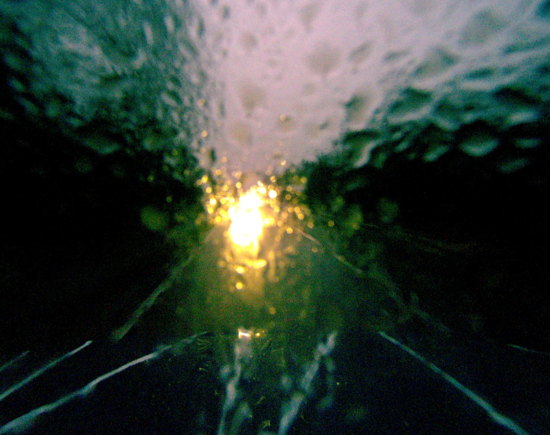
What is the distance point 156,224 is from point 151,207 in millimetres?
4846

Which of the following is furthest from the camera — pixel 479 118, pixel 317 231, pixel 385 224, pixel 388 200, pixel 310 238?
pixel 479 118

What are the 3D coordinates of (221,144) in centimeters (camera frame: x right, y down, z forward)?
(-401, -538, 1905)

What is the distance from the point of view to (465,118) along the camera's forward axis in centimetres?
2252

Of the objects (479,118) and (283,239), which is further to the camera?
(479,118)

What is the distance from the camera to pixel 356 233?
37.6 feet

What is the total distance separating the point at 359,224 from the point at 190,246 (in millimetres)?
9074

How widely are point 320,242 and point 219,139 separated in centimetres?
1322

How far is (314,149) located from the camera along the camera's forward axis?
2053 inches

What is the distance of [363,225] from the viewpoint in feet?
45.2

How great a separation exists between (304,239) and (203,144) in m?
11.2

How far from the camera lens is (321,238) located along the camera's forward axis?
994 cm

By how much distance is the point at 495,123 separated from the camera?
2433 centimetres

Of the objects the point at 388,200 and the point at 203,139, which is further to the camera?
the point at 388,200

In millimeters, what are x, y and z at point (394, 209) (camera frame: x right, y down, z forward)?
(9428, -682, 22113)

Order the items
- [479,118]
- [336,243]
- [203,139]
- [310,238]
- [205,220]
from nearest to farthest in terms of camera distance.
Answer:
[336,243]
[310,238]
[203,139]
[205,220]
[479,118]

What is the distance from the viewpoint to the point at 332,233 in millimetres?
11053

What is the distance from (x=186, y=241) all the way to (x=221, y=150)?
36.9 feet

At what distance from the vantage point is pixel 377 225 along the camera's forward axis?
1423 centimetres

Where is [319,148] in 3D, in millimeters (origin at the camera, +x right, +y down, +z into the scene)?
(8605, -13424, 51912)

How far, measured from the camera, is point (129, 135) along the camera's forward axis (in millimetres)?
17465

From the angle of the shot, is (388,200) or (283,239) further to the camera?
(388,200)

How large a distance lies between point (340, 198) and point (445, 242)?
26.0 metres
